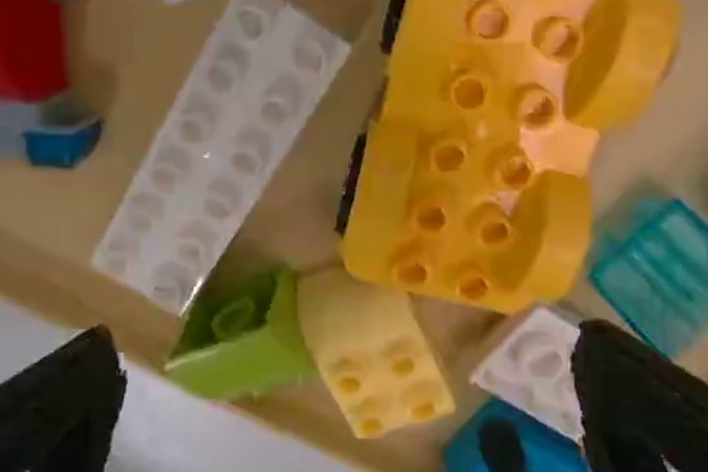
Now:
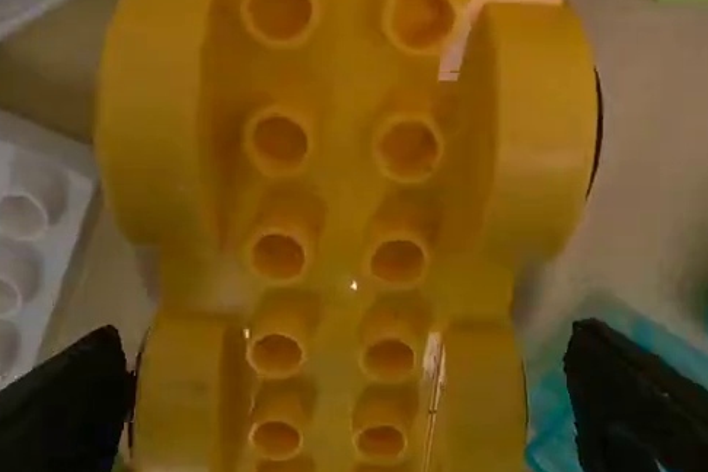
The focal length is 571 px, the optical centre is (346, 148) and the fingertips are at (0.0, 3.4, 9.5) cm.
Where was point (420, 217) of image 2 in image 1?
[555, 88]
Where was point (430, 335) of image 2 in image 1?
[538, 170]
